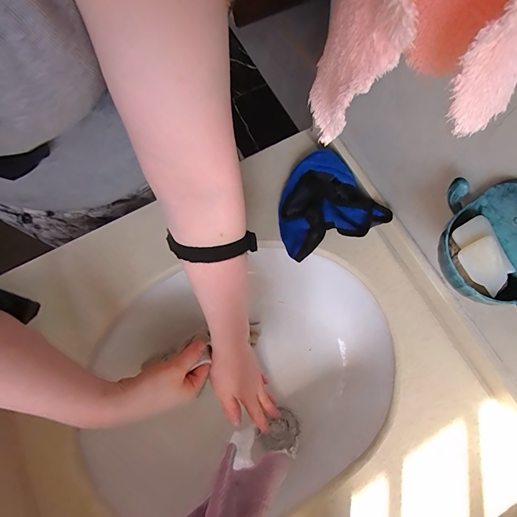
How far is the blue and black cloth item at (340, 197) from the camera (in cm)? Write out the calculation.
Edge pixels: (292, 259), (385, 207)
Real span ≈ 15.0 cm
Apparent span = sqrt((385 - 292)^2 + (259 - 207)^2) = 107 px
Focal length ≈ 330 px
Depth = focal length * real span / apparent span = 330 * 15.0 / 107 = 46.3 cm
